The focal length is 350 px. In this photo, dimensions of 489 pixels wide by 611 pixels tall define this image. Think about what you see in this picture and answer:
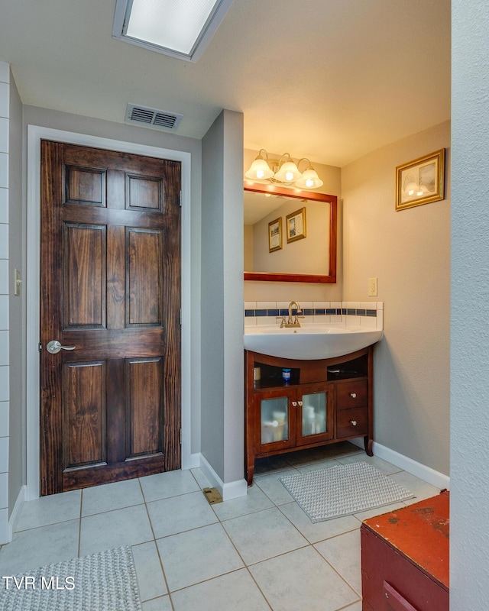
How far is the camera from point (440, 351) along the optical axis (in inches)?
82.6

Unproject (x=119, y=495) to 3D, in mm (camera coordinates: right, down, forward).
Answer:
(-722, 1098, 2010)

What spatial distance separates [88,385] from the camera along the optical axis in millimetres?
2094

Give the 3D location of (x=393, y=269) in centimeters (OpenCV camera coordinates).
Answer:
(102, -25, 238)

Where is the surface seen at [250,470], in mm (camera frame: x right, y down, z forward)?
(34, 980, 2068)

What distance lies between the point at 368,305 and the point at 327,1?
1835 millimetres

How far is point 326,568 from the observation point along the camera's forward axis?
4.76 feet

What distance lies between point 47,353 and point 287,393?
1443 millimetres

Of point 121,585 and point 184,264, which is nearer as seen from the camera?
point 121,585

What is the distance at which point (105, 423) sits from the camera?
2.13 metres

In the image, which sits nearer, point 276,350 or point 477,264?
point 477,264

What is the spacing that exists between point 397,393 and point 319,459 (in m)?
0.70

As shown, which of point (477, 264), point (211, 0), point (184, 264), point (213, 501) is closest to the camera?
point (477, 264)

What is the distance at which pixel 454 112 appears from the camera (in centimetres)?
76

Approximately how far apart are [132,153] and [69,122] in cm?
37

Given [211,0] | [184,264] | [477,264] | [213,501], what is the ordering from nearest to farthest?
[477,264]
[211,0]
[213,501]
[184,264]

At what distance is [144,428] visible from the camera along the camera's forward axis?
2227mm

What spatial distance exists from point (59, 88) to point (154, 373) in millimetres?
1673

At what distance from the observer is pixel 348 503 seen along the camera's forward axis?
6.22 feet

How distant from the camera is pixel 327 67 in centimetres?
162

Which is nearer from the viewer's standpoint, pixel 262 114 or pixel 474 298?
pixel 474 298

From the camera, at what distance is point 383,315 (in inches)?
97.3

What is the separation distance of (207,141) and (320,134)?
741 millimetres
